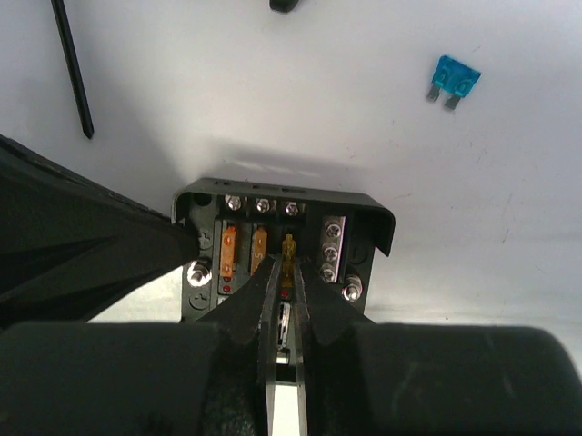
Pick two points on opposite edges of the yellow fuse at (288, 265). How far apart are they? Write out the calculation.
True span ≈ 2.2 cm
Edges: (288, 234), (288, 286)
Span in pixels = 286 - 234 = 52 px
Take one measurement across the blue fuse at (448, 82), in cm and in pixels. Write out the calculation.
True span ≈ 1.7 cm
Edges: (433, 75), (468, 93)
Span in pixels = √((468 - 433)² + (93 - 75)²) = 39 px
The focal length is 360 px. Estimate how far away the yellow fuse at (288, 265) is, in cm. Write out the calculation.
Distance = focal length × true span / span in pixels = 360 × 2.2 / 52 = 15.2 cm
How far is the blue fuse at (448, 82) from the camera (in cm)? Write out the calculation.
Distance = focal length × true span / span in pixels = 360 × 1.7 / 39 = 15.7 cm
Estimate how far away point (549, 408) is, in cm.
2.9
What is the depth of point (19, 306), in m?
0.115
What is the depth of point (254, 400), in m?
0.071
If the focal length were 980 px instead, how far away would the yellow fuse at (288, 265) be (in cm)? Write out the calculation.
Distance = focal length × true span / span in pixels = 980 × 2.2 / 52 = 41.5 cm
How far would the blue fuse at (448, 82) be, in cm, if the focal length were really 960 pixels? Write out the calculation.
Distance = focal length × true span / span in pixels = 960 × 1.7 / 39 = 41.8 cm
